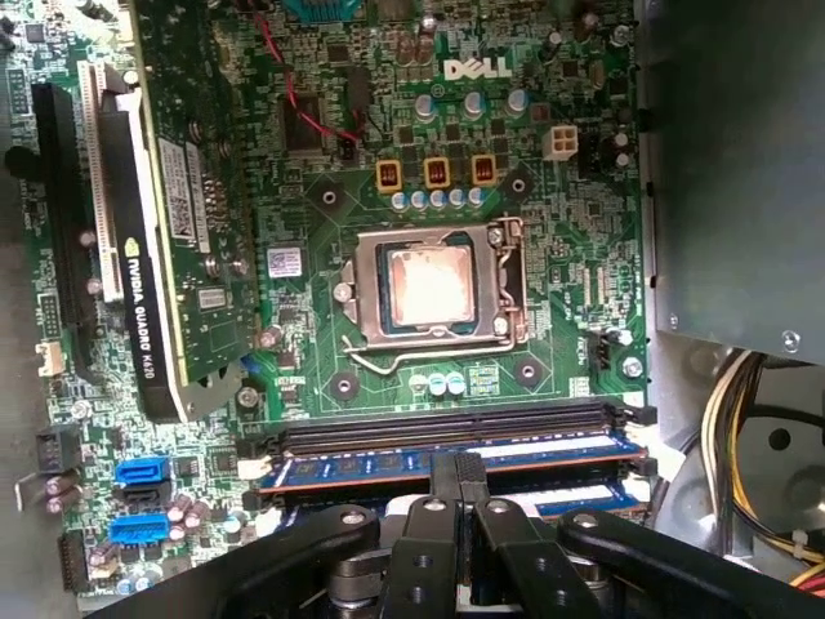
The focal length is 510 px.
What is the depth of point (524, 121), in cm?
20.1
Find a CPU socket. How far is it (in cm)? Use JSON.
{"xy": [419, 286], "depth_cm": 20.0}
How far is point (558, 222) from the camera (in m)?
0.20
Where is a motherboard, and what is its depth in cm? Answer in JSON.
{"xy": [319, 219], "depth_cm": 20.1}
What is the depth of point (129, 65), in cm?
19.3
